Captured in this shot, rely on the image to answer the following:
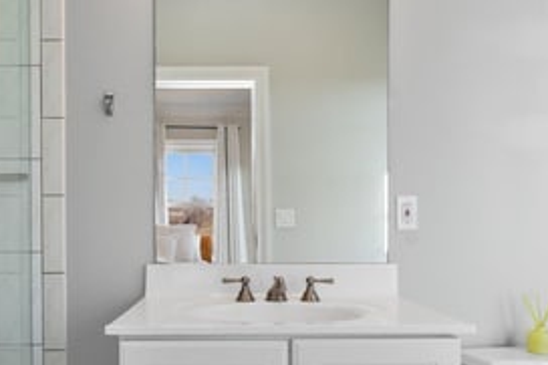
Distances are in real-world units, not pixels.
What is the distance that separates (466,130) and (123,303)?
3.74ft

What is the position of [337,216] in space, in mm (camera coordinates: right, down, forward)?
(183, 105, 1962)

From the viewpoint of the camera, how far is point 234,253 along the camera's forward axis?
1.94m

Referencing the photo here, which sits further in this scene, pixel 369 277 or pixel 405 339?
pixel 369 277

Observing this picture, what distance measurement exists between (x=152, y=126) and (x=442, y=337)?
1039mm

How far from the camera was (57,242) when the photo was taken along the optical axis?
6.18 ft

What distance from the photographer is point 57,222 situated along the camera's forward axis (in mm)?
1888

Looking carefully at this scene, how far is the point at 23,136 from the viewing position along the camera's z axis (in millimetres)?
1853

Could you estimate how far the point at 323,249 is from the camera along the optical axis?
1.95 meters

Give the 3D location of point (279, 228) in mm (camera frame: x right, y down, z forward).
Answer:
(11, 141, 1949)

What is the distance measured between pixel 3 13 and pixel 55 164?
432 mm

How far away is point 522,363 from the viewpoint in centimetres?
171

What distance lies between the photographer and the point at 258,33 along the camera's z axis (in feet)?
6.53

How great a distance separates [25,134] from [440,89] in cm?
122

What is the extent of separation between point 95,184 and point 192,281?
406mm

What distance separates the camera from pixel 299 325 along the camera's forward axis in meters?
1.36

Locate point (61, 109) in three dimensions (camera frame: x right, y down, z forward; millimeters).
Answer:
(-626, -210, 1911)

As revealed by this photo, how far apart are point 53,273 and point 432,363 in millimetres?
1109

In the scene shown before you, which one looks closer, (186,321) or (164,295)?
(186,321)

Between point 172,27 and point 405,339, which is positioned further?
point 172,27

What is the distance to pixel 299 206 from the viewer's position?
6.43 feet
